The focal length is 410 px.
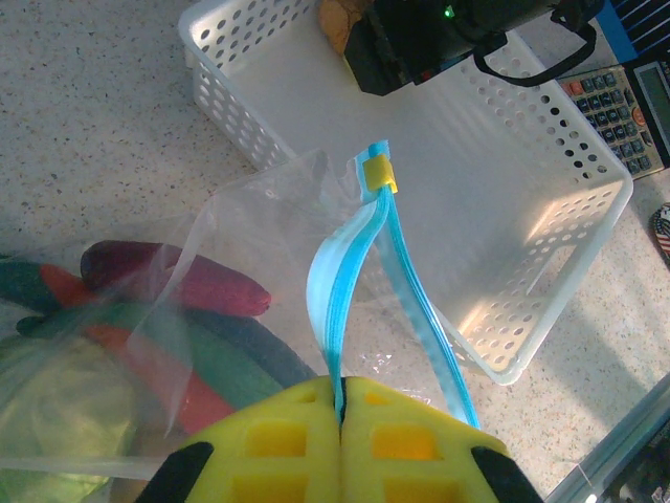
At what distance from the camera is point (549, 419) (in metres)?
0.398

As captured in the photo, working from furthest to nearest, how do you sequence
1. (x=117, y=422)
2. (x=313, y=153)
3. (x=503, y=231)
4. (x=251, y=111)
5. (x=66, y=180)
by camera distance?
1. (x=503, y=231)
2. (x=313, y=153)
3. (x=66, y=180)
4. (x=251, y=111)
5. (x=117, y=422)

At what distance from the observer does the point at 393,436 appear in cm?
7.1

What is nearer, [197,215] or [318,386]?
[318,386]

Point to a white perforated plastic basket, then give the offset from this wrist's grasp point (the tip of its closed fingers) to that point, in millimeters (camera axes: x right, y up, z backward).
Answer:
(523, 325), offset (152, -26, -235)

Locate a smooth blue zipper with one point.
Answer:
(337, 283)

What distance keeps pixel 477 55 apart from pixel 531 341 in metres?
0.216

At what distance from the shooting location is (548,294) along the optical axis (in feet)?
1.098

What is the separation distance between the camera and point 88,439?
0.218 meters

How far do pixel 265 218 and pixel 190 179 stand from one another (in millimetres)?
66

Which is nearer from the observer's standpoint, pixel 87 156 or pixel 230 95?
pixel 230 95

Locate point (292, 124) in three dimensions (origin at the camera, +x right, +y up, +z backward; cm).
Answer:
(-3.7, 11.1, -35.8)

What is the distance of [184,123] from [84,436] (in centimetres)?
23.2

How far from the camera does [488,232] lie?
41.3 centimetres

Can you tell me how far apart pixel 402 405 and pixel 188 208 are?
0.918ft

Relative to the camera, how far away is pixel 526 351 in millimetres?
303

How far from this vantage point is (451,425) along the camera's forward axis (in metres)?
0.068

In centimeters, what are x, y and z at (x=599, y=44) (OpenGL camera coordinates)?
(35.6, 27.7, -54.2)

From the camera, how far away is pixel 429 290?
1.235 feet
